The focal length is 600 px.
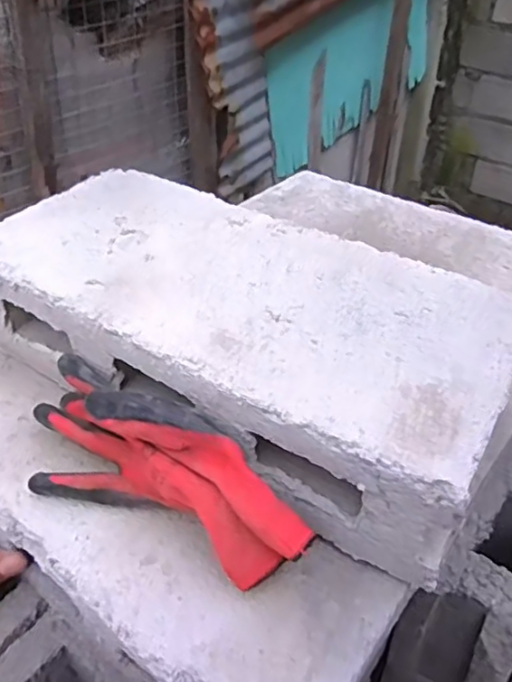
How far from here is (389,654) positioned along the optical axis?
58.7 cm

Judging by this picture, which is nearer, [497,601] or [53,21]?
[497,601]

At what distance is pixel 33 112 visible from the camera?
1603mm

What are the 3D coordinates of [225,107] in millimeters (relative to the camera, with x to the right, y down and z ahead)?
(-102, -786, 2034)

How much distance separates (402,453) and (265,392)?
84 mm

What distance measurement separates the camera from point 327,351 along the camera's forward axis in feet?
1.26

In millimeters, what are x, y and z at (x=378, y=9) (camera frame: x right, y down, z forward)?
(477, -1292, 2370)

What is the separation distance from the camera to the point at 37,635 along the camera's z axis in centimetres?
43.2

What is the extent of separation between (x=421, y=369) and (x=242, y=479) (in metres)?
0.13

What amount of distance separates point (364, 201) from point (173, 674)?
58.0 centimetres

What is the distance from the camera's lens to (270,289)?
17.03 inches

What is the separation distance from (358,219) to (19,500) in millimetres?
488

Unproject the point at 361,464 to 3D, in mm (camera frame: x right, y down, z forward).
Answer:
(57, 67, 326)

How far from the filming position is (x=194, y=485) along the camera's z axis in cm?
36.0

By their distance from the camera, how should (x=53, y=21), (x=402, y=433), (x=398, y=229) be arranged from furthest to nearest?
(x=53, y=21) → (x=398, y=229) → (x=402, y=433)

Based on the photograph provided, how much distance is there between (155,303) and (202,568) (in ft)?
0.58

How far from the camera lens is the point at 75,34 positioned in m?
1.57

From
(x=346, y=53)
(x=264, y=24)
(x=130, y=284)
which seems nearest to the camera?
(x=130, y=284)

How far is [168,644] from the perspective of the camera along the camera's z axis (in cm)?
33.6

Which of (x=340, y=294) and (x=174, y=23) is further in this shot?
(x=174, y=23)

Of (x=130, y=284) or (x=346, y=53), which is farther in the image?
(x=346, y=53)

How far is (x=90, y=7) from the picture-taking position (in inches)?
61.45

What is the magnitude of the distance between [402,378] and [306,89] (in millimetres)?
2265
